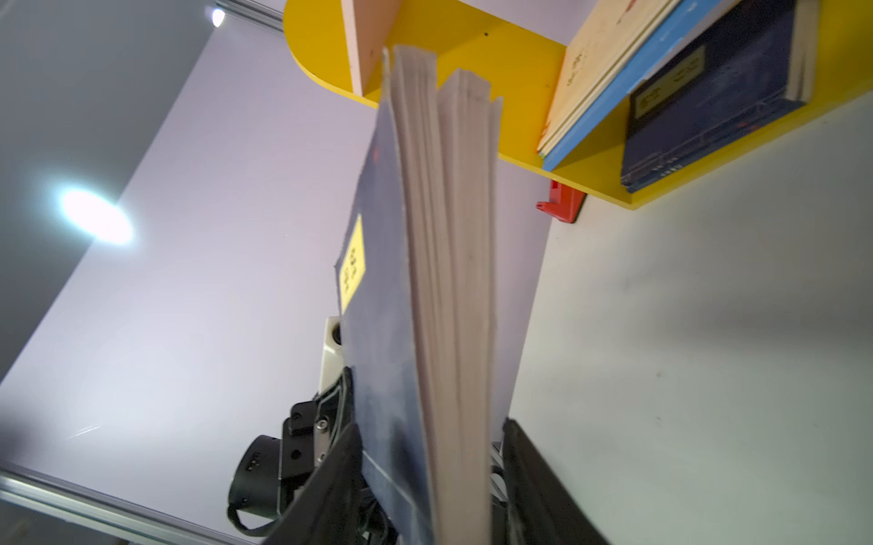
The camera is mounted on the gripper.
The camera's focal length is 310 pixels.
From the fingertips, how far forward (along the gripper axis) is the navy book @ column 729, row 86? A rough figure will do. around 0.28 meters
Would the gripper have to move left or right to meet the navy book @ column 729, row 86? right
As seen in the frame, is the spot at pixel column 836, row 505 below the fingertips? yes
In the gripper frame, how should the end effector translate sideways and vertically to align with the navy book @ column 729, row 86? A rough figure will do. right 0.29 meters, up 0.10 meters
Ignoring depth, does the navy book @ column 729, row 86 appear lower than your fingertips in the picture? no
